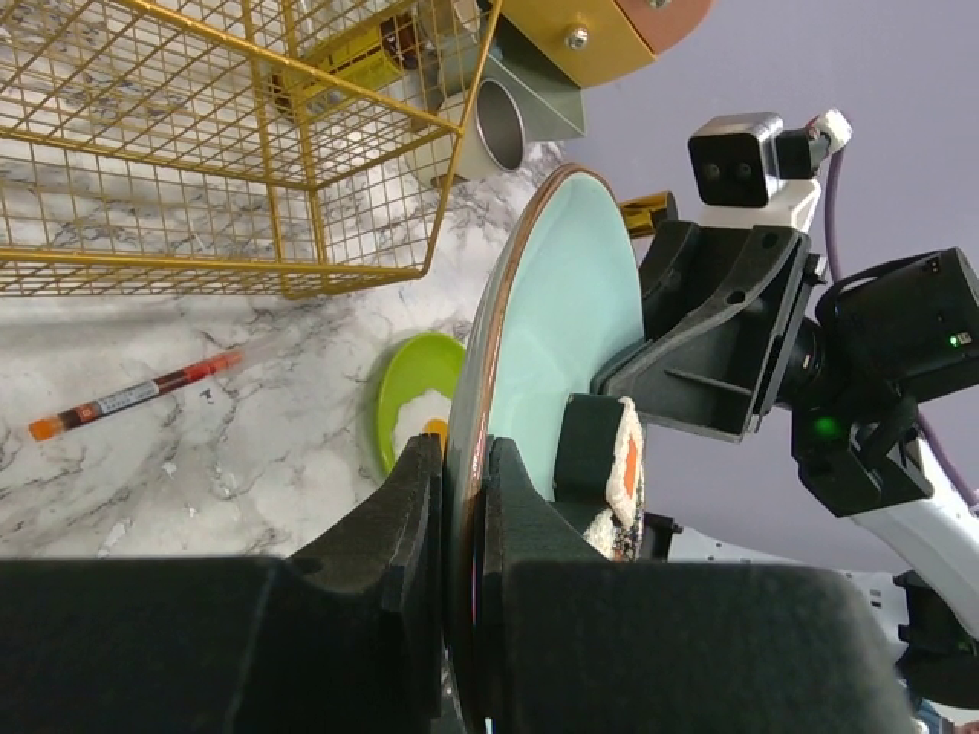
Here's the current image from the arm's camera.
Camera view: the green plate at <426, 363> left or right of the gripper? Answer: Left
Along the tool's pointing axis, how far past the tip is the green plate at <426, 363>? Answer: 25 cm
